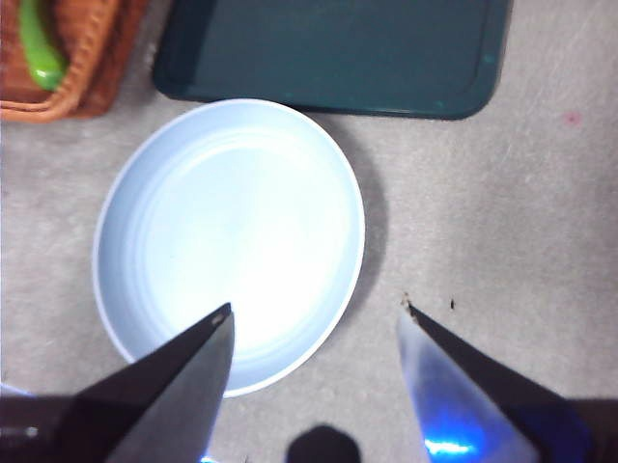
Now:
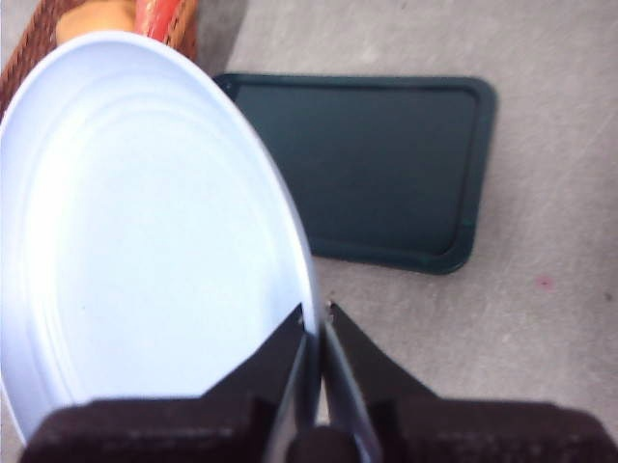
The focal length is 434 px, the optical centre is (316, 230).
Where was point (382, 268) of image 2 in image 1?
[394, 119]
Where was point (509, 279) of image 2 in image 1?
[533, 117]
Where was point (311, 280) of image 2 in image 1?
moved
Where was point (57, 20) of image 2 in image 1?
out of view
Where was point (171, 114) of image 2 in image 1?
out of view
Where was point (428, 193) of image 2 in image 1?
[445, 33]
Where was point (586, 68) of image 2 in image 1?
out of view
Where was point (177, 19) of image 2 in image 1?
out of view
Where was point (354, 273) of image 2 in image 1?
[363, 127]
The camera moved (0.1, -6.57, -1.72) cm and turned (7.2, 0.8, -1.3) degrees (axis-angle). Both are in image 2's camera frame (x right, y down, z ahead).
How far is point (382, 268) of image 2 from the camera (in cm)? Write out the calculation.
Match in image 1: (394, 119)
Lens distortion: small
Without the rotation = (394, 119) rotated by (-7.2, -0.8, 1.3) degrees = (388, 177)
Parallax in y = 177 - 268 = -91 px
Pixels from centre = 177 - 230 = -53 px
Depth = (focal length * move down - pixels from centre * move ahead) / parallax = (434 * (-6.57) - (-53) * (-1.72)) / (-91) = (-2851.38 - 91.16) / (-91) = -2942.54 / (-91) = 32.3 cm
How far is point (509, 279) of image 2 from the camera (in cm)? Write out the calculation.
Match in image 1: (533, 117)
Lens distortion: small
Without the rotation = (533, 117) rotated by (-7.2, -0.8, 1.3) degrees = (522, 179)
Parallax in y = 179 - 279 = -100 px
Pixels from centre = 179 - 230 = -51 px
Depth = (focal length * move down - pixels from centre * move ahead) / parallax = (434 * (-6.57) - (-51) * (-1.72)) / (-100) = (-2851.38 - 87.72) / (-100) = -2939.1 / (-100) = 29.4 cm
